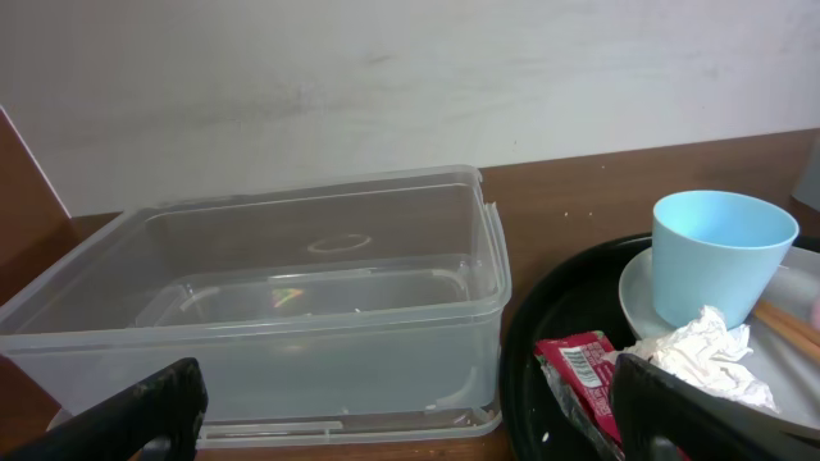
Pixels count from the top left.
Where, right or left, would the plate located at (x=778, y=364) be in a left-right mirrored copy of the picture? left
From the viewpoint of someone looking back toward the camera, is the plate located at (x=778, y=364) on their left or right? left
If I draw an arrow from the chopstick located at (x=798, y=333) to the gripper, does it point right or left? left
